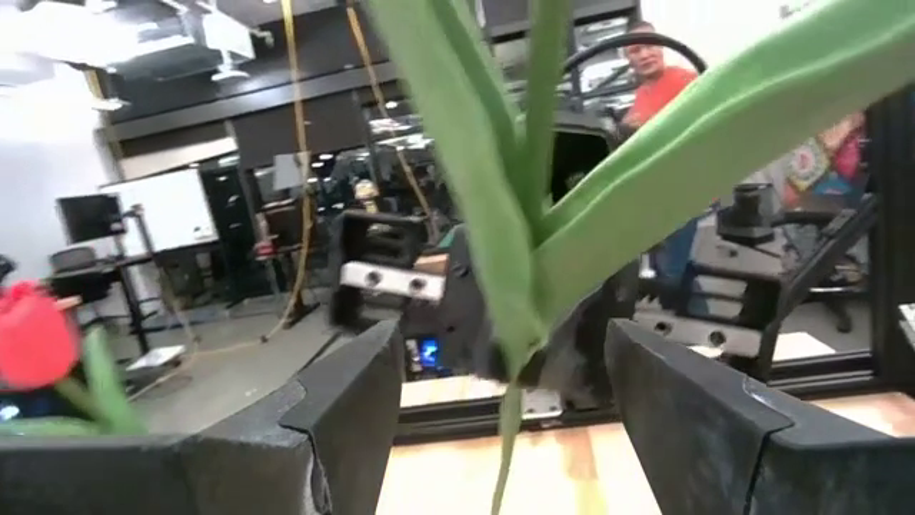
Operator: Given the fingertips' 10 centimetres straight-line range, does the broad green leaf at (122, 422) lie in range?
[A] Yes
[B] No
Robot: [B] No
Operator: What direction should the gripper shift laterally to get closer to the flower at (39, 355)?
[A] left
[B] right
Robot: [A] left
Operator: For the gripper to avoid the flower at (39, 355), is the correct image-space direction down or up?
[A] down
[B] up
Robot: [B] up
Operator: Would a 20 centimetres forward shift leave the gripper's fingertips short of the flower at (39, 355)?
[A] No
[B] Yes
Robot: [A] No
